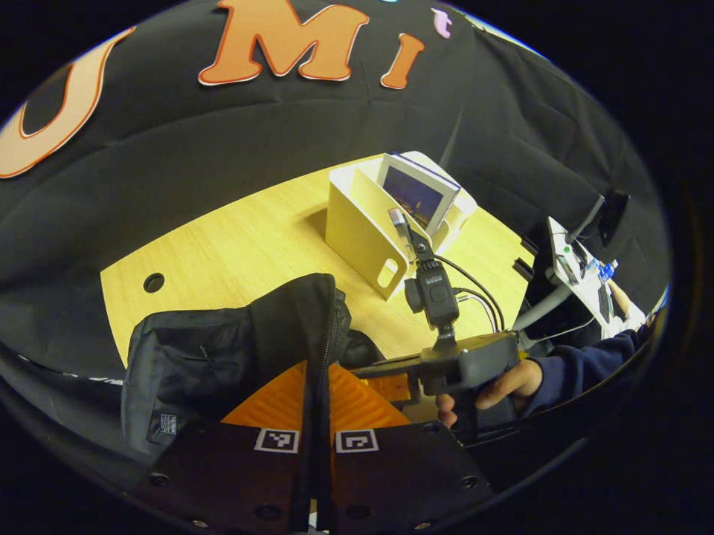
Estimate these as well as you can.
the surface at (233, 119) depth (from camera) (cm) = 35
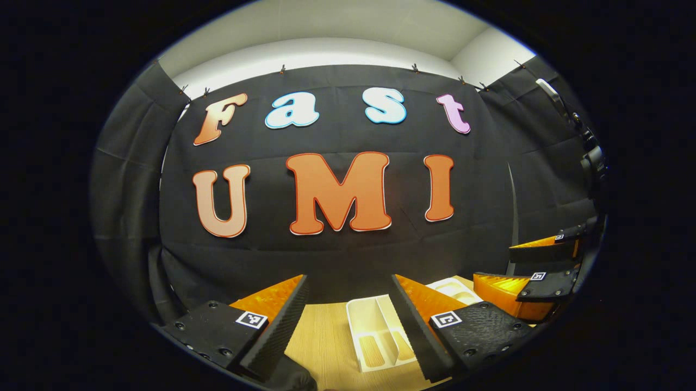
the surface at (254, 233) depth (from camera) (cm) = 58
